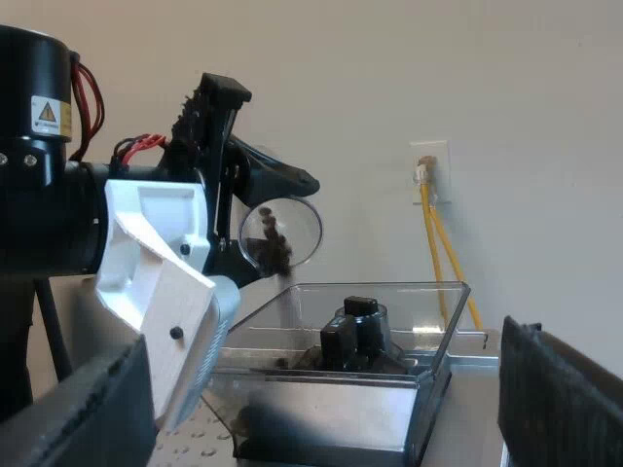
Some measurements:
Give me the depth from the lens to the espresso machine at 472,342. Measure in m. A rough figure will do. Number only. 0.43
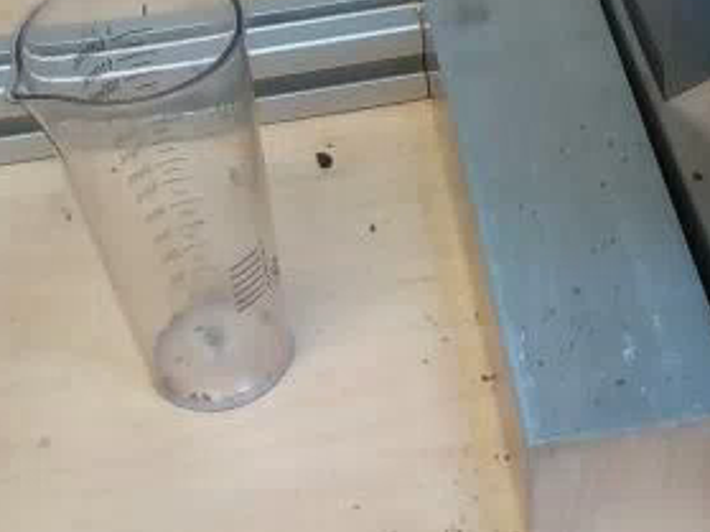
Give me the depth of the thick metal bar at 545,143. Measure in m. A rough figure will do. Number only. 0.40
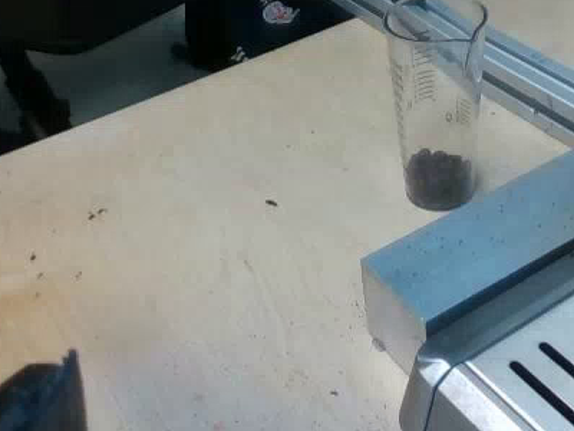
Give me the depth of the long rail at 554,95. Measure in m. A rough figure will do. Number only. 0.52
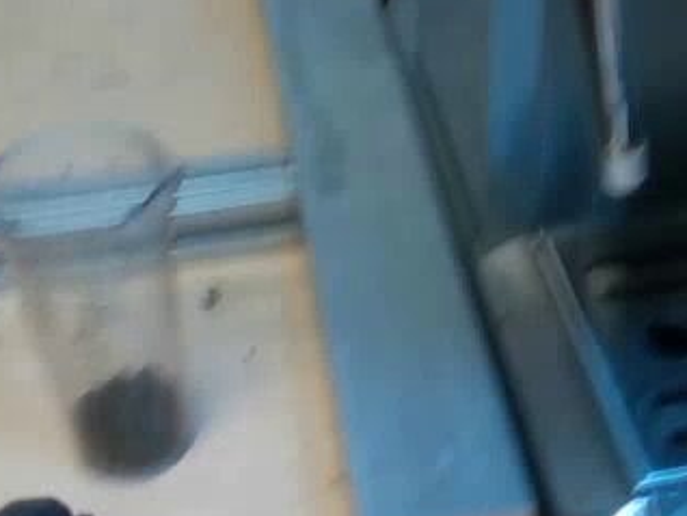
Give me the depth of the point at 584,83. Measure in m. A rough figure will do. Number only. 0.41
